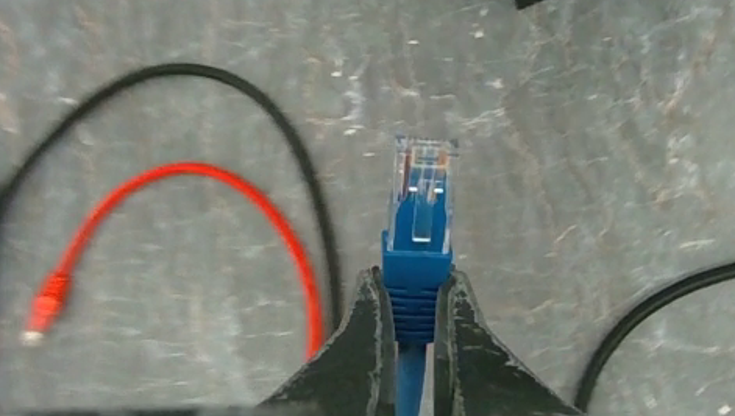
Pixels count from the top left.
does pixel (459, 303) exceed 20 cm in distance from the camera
No
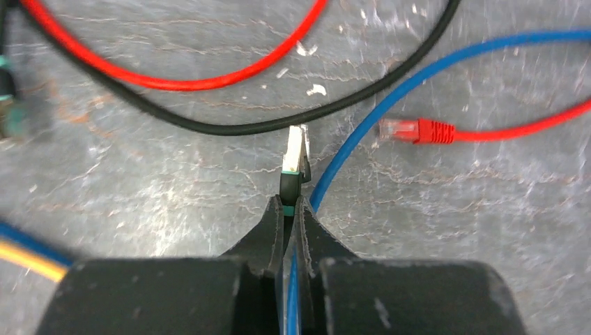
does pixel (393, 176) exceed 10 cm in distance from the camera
Yes
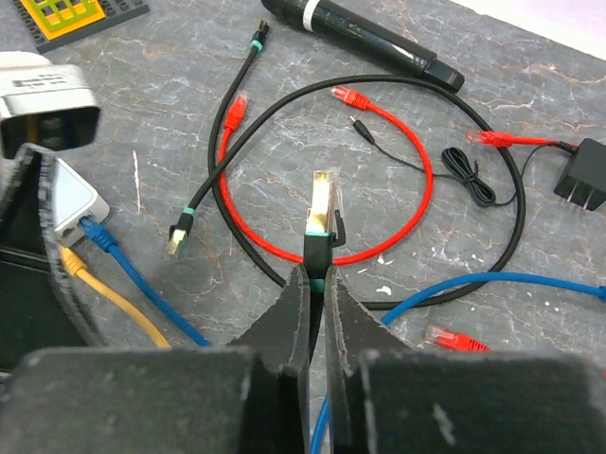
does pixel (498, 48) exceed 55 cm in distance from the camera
No
